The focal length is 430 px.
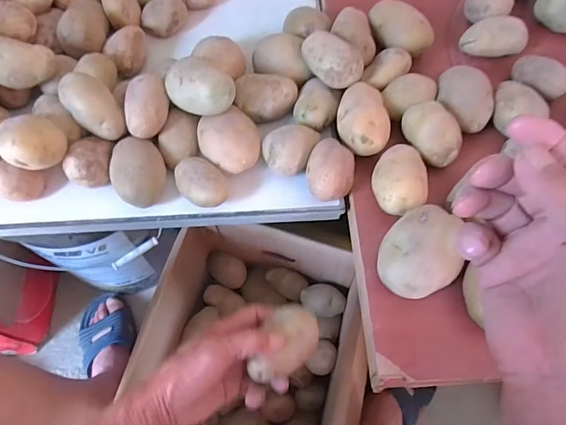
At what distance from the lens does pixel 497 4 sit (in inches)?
21.61

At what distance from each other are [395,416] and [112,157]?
1.860 feet

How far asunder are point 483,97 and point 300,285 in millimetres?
393

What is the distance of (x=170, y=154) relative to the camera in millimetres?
485

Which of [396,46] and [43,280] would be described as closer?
[396,46]

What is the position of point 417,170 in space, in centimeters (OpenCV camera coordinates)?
(13.4, -4.1, 43.4)

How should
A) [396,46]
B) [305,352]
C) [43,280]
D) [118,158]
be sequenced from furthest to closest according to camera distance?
[43,280] → [396,46] → [118,158] → [305,352]

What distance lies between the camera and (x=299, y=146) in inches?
18.09

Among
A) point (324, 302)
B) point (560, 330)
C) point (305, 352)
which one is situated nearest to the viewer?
point (560, 330)

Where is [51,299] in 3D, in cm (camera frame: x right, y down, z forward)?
(-44.7, 16.9, 82.1)

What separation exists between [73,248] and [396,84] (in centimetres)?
50.2

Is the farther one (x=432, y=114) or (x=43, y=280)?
(x=43, y=280)

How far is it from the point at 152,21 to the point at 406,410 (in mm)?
699

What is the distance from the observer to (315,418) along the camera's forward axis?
2.232 feet

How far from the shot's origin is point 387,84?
1.645 feet

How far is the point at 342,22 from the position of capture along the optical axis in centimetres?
51.8

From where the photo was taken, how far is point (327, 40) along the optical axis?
0.484m

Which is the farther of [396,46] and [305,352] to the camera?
[396,46]

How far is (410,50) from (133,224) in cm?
38.2

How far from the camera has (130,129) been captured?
467 millimetres

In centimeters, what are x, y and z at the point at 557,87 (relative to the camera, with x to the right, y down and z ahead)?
(31.6, -14.4, 50.6)

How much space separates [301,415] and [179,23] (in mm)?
616

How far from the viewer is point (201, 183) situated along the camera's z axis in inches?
17.74
